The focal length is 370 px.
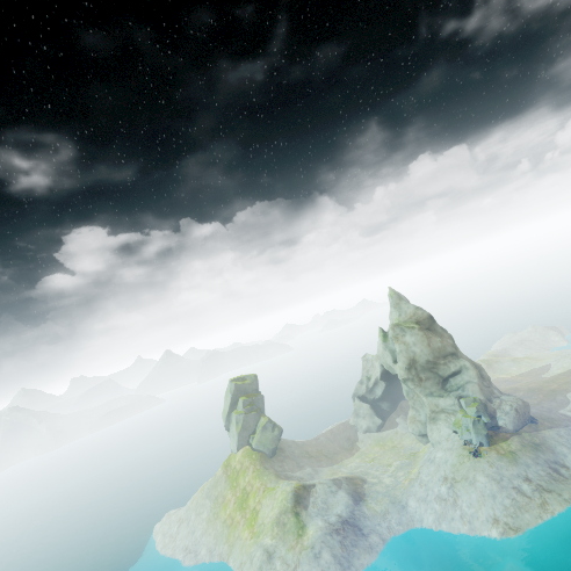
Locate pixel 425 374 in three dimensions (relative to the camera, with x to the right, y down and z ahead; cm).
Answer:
(2650, 1676, 6847)

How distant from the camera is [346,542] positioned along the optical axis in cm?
5226

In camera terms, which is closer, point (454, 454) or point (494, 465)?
point (494, 465)

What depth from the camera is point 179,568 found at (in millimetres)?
66238

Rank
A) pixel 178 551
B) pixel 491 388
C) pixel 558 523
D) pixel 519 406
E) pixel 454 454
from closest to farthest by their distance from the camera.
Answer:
1. pixel 558 523
2. pixel 454 454
3. pixel 519 406
4. pixel 491 388
5. pixel 178 551

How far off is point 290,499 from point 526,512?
33715 millimetres

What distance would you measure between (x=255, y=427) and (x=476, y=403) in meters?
44.2

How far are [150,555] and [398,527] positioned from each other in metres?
51.5

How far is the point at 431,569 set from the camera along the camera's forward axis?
47.9 meters

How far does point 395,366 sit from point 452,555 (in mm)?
30657

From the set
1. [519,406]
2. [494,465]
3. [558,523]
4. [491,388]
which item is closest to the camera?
[558,523]

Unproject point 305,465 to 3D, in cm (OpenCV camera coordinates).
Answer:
(443, 3717, 7580)

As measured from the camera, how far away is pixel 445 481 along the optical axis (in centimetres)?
5473

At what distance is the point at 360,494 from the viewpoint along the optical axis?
60949 millimetres

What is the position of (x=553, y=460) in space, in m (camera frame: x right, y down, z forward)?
(40.48, 26.39, 53.87)

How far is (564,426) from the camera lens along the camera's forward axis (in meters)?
60.9

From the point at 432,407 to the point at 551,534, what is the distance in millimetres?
23313

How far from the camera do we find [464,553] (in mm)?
47409

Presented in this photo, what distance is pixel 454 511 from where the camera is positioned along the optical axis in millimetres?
51272

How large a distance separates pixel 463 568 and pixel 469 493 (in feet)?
29.6

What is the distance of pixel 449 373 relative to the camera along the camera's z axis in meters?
67.7

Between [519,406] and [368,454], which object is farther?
[368,454]
